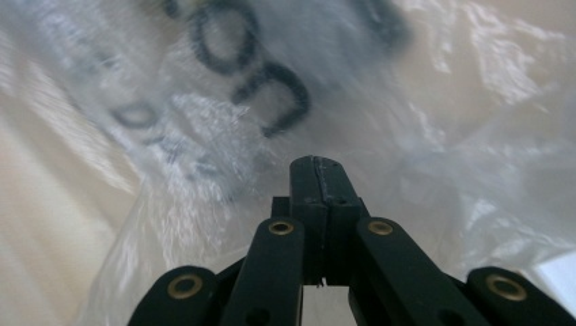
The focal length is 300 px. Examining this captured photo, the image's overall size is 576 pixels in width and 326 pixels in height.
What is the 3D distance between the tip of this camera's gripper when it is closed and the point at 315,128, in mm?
46

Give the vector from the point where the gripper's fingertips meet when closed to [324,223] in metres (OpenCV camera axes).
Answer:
(0.001, 0.010, -0.032)

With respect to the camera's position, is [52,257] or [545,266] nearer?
[52,257]

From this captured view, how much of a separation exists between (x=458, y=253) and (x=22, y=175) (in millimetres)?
207

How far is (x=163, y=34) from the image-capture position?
0.145 meters

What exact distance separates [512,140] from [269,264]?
0.176m

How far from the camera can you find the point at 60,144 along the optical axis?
0.423 ft

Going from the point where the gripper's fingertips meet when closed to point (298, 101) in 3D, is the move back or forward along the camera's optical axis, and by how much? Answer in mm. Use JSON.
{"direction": "forward", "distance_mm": 36}

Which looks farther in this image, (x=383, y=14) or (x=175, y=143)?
(x=383, y=14)

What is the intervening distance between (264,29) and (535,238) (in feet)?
0.601

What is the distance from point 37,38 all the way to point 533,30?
0.268 meters

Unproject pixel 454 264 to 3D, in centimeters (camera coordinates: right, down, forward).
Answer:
(8.5, 5.2, 14.9)

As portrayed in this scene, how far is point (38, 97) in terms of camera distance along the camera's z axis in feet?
0.427

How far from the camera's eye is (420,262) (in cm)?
6.1

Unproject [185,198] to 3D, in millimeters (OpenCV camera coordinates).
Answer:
(-46, 16, 134)

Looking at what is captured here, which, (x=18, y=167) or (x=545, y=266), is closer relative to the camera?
(x=18, y=167)

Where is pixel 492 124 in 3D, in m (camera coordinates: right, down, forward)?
(0.118, -0.022, 0.169)

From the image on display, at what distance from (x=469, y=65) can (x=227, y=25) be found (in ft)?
0.454

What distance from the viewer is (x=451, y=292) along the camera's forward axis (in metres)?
0.052

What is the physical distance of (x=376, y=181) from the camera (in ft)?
0.505

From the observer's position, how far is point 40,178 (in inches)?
4.98

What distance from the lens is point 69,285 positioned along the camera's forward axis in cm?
12.2

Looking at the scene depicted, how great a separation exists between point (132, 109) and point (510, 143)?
8.02 inches

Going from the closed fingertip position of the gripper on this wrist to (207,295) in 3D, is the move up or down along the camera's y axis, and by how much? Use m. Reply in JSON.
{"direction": "down", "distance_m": 0.018}

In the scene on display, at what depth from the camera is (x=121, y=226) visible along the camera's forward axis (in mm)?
129
